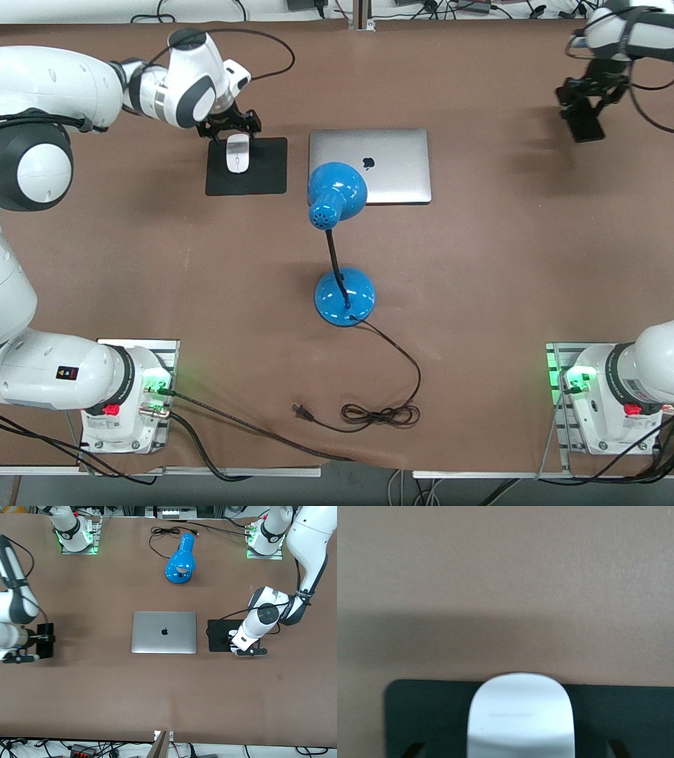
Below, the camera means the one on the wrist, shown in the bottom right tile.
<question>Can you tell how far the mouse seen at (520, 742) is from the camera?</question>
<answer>162 mm</answer>
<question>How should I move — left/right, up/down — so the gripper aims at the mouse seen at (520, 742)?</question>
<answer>Right 1 mm; up 3 mm</answer>
